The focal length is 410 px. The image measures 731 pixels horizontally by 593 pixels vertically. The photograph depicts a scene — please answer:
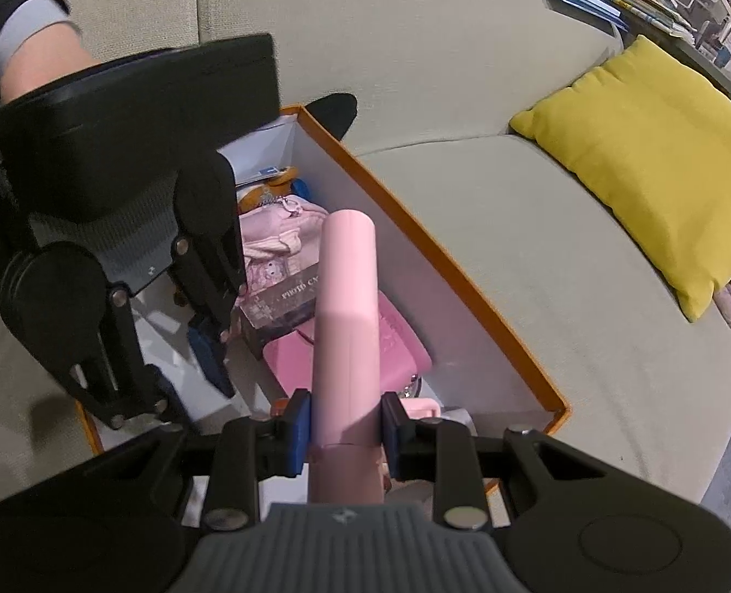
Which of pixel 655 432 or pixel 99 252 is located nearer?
pixel 99 252

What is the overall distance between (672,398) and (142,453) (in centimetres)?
47.2

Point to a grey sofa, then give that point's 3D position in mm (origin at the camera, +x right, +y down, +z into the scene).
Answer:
(545, 264), at (191, -35, 403)

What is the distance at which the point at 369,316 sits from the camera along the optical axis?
0.141 m

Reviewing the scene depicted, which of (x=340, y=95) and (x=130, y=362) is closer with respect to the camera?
(x=130, y=362)

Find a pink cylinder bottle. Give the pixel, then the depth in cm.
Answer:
[346, 319], 13.7 cm

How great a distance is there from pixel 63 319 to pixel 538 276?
39.6 centimetres

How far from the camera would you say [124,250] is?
133mm

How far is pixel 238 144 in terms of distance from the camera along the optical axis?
261 millimetres

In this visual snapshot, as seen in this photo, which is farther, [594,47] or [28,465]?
[594,47]

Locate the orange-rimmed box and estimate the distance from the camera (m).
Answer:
[463, 297], 0.207 m

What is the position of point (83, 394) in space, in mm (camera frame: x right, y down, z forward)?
(-102, 35, 119)

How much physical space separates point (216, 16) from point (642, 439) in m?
0.560

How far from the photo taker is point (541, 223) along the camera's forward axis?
0.444 m

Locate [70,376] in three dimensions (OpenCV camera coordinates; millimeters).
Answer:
(-102, 27, 112)

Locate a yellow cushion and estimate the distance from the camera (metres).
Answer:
(676, 166), 0.438 metres

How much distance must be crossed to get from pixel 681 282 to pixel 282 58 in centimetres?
55.0

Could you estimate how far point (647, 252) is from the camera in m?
0.458

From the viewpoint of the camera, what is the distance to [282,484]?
21.9 centimetres

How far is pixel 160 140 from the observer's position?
0.230ft

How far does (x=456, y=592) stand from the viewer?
3.9 centimetres
